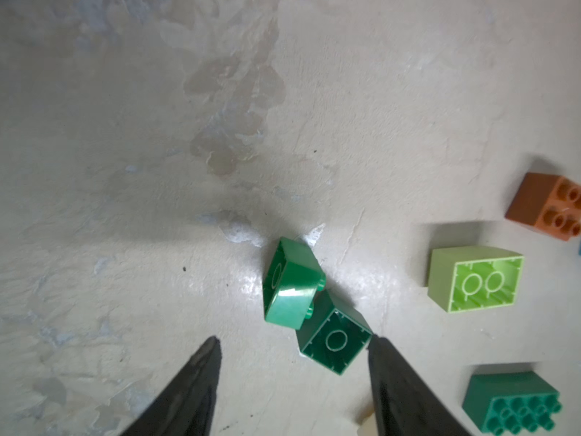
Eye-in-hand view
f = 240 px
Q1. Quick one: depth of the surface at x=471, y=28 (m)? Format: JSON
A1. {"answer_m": 0.123}

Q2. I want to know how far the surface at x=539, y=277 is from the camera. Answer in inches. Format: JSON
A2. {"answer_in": 6.8}

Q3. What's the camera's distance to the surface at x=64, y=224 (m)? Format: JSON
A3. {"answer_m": 0.122}

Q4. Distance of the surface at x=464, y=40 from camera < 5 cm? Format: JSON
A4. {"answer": false}

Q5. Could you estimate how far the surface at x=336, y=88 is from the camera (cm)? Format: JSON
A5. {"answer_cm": 12.2}

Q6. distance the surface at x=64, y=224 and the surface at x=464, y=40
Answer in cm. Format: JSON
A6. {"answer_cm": 22.2}

